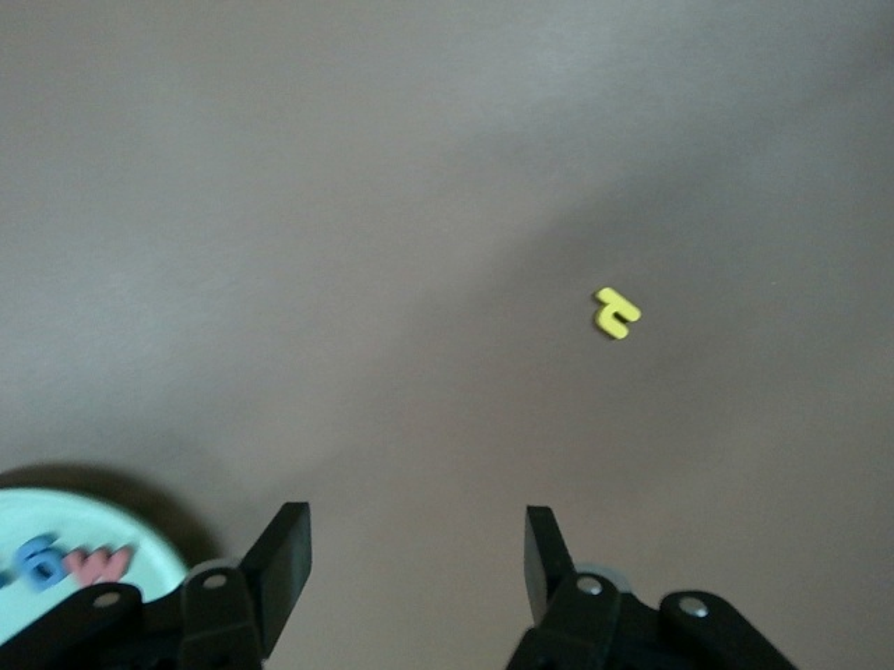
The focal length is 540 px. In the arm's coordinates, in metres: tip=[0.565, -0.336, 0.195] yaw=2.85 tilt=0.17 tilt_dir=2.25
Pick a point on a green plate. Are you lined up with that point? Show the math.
Green plate: at (73, 522)
Where the gripper would land: (393, 381)
Error right in the image ≈ -0.207 m
Error up in the image ≈ -0.081 m
Image right, in the arm's axes = (cos(yaw), sin(yaw)) = (cos(2.85), sin(2.85)) = (-0.958, 0.287)
Image up, in the arm's axes = (-sin(yaw), cos(yaw)) = (-0.287, -0.958)
Move = error right × image right + error up × image up = -0.207 × (-0.958, 0.287) + (-0.081) × (-0.287, -0.958) = (0.222, 0.018) m
Goal = tip + move = (0.565, -0.336) + (0.222, 0.018) = (0.787, -0.318) m
Length of the move = √(0.222² + 0.018²) = 0.223 m
Lined up (within 0.02 m)? 0.223 ≥ 0.02, so no
